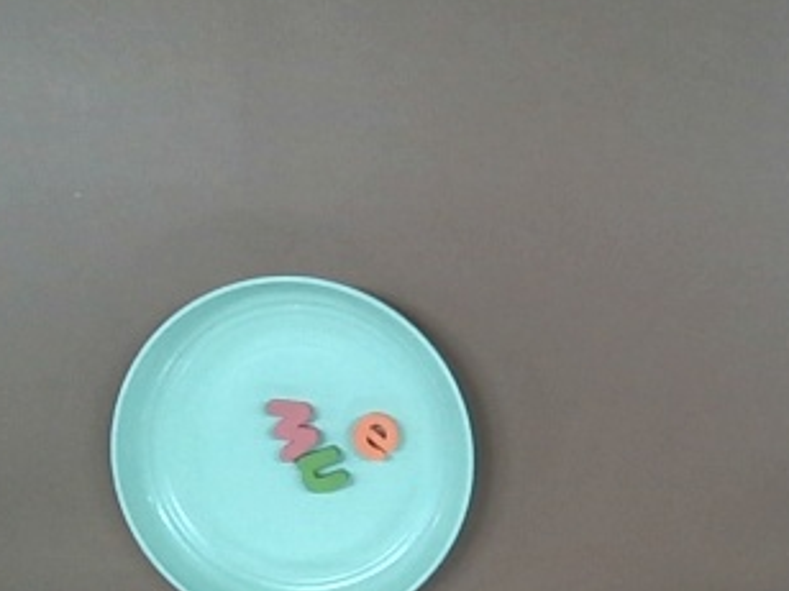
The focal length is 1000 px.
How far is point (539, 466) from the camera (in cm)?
55.7
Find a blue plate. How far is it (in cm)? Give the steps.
Pixel: (272, 551)
Opposite edges: (113, 455), (472, 455)
Span in pixels = 472 - 113 = 359 px
Physical span ≈ 19.8 cm
Distance = focal length * physical span / span in pixels = 1000 * 19.8 / 359 = 55.2 cm
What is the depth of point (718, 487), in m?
0.554
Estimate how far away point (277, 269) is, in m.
0.547
